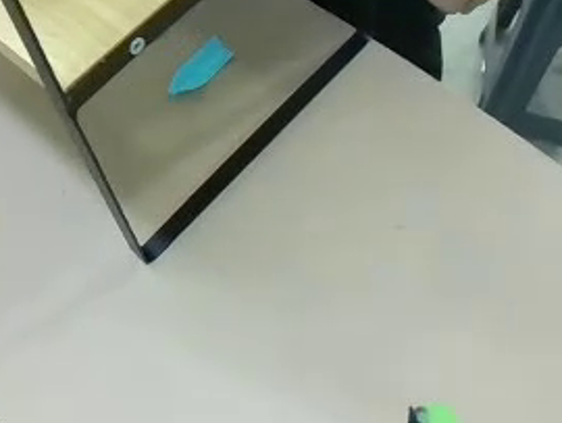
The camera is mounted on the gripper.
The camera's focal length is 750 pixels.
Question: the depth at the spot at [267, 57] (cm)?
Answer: Approx. 47.7 centimeters.

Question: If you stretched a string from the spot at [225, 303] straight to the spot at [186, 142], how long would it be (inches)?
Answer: Approx. 4.2 inches.

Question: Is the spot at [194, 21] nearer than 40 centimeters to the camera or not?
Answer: Nope.

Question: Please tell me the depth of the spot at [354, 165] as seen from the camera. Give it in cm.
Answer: Approx. 44.0 centimeters.

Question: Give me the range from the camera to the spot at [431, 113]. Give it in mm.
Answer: Approx. 454 millimeters.

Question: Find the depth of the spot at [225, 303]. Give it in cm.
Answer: Approx. 40.4 centimeters.

